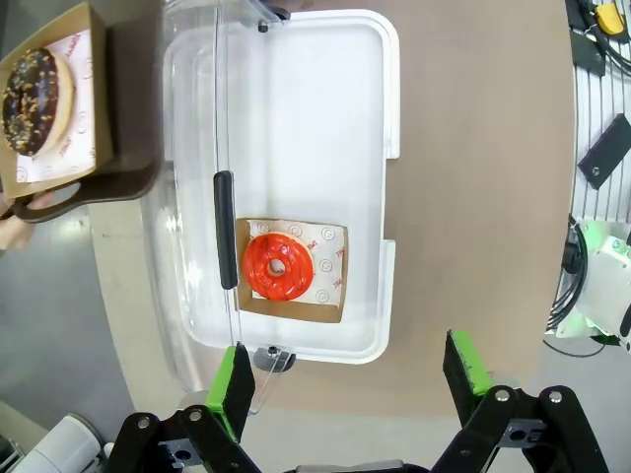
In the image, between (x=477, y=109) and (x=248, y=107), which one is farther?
(x=248, y=107)

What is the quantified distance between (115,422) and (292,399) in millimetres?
2256

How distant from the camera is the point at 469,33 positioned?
1.186ft

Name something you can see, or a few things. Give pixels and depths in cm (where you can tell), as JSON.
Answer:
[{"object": "chocolate donut", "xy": [37, 101]}, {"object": "red donut", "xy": [278, 268], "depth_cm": 46.7}]

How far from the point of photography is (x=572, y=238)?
522 mm

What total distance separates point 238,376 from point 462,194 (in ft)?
1.248

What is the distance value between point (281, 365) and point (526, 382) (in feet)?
1.285

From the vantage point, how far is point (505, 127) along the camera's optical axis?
0.386 m

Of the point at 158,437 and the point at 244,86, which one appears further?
the point at 244,86

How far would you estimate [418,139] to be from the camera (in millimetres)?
411

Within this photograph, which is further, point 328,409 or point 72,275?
point 72,275

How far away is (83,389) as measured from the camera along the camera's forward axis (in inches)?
78.76

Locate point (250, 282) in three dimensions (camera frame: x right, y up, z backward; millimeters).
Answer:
(-83, -54, -459)

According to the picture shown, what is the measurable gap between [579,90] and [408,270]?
0.459m

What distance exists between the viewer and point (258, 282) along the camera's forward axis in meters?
0.455

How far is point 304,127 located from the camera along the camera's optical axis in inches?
16.74

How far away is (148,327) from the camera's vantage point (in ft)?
1.941

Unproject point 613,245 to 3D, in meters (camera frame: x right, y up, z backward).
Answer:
(0.547, -0.009, -0.489)
